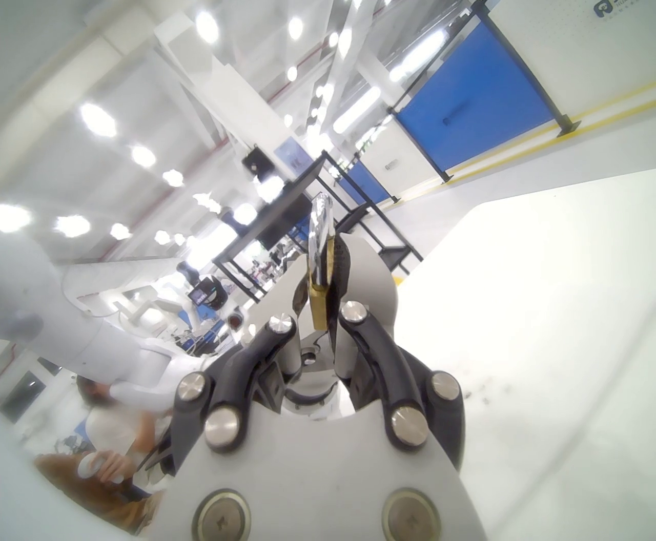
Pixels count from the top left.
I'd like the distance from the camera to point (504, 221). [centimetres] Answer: 50.1 centimetres
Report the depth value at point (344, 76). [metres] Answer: 4.806 metres
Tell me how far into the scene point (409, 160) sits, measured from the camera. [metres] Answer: 3.291 metres
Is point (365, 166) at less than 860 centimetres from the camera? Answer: Yes
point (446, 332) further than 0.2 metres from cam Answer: Yes
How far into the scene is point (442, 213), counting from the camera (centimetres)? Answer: 247.2 centimetres
